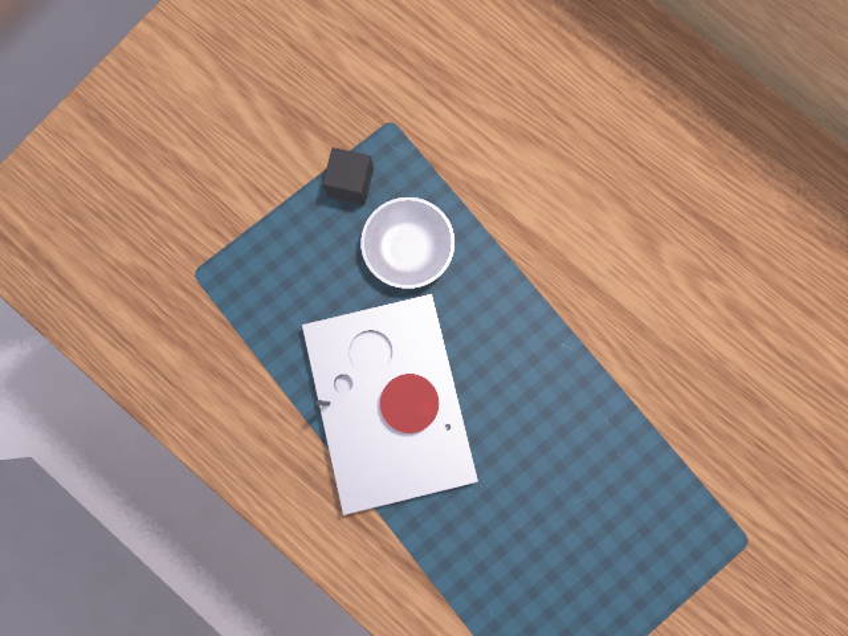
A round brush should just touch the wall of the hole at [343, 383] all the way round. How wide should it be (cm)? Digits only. 1.8
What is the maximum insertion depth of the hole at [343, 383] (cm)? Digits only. 1.5
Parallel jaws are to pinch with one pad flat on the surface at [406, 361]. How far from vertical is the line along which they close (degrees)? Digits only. 0
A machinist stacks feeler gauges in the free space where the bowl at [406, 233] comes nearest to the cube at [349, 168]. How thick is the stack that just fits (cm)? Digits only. 1.7
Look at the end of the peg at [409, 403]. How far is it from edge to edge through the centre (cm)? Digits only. 5.4
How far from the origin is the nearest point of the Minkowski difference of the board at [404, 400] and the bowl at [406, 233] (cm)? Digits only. 0.9
